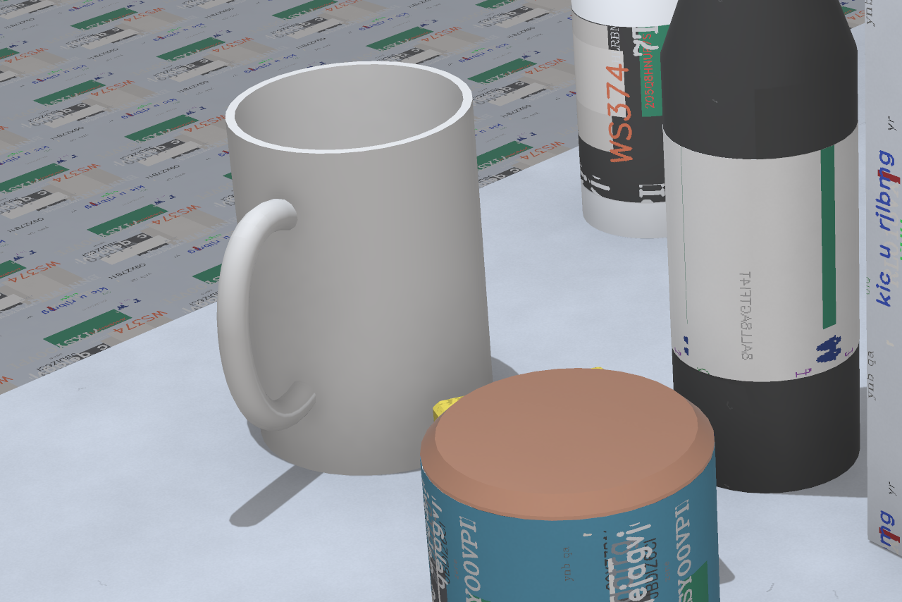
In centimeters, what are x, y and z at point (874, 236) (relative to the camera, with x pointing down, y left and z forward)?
(-1.9, -12.3, 78.8)

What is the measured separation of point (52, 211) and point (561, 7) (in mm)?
795

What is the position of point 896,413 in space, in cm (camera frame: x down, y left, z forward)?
(3.3, -13.1, 80.5)

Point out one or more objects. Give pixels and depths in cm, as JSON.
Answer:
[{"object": "mug", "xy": [353, 262], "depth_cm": 86.1}]

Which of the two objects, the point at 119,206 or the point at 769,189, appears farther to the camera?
the point at 119,206

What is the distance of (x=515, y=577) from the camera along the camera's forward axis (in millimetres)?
662

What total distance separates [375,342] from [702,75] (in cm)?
14.2

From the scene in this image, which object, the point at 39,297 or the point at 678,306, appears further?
the point at 39,297

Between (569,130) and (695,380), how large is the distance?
2220 mm

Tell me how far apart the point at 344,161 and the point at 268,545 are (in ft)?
0.404

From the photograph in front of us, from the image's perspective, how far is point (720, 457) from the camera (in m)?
0.866

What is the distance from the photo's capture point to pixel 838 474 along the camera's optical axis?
0.872 m

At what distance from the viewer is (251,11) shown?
11.515 feet

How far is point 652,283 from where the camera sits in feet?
3.320

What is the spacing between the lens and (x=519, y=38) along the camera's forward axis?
3.350m

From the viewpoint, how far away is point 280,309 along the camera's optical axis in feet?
2.885

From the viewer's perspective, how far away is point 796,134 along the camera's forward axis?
814 millimetres
